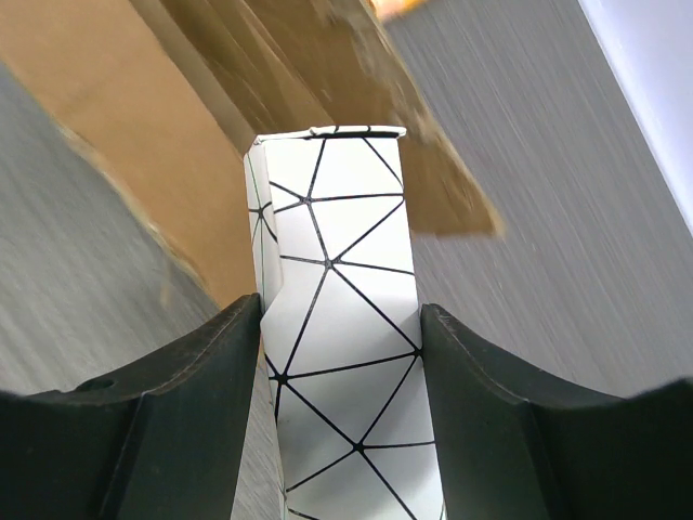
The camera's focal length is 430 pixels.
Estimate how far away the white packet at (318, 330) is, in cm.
13.6
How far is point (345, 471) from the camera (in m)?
0.135
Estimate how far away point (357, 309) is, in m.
0.133
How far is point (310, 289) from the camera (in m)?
0.130
